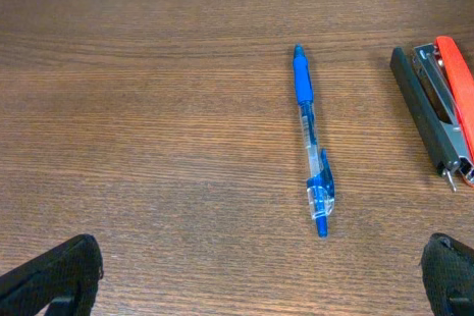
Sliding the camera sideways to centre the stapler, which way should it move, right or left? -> right
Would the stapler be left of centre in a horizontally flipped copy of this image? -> yes
